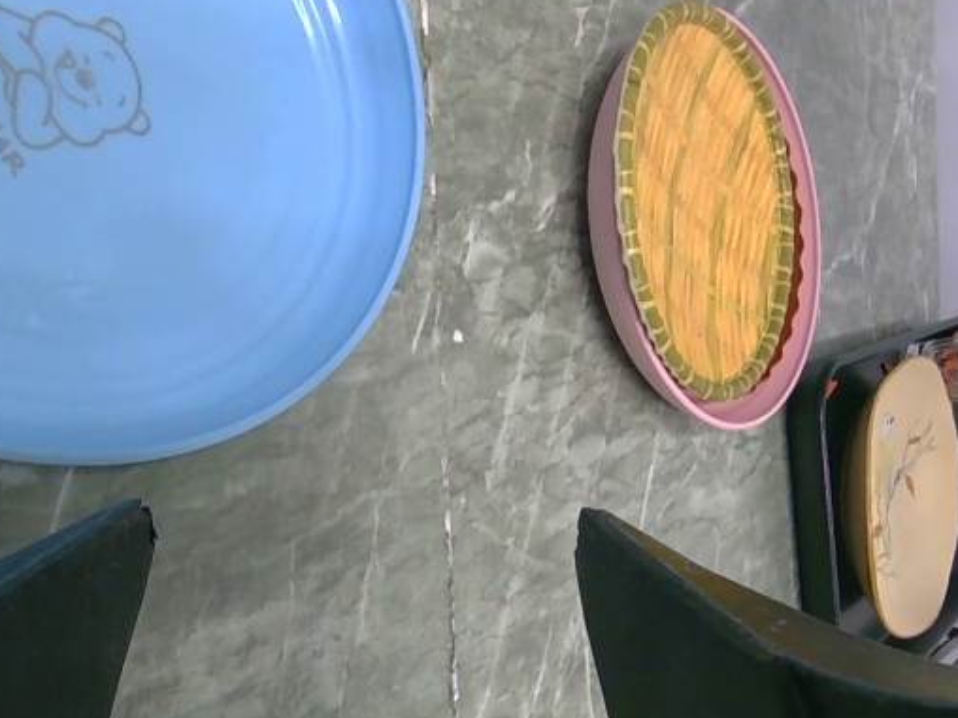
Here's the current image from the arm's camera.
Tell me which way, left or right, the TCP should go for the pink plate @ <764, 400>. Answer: Right
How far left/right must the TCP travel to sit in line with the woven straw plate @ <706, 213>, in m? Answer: 0.157m right
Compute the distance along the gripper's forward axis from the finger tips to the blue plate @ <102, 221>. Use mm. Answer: 82mm
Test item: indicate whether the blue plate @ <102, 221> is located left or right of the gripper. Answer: Left
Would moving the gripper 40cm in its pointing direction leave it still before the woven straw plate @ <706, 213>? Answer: No
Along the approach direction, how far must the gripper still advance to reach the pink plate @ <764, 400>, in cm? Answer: 17.2cm
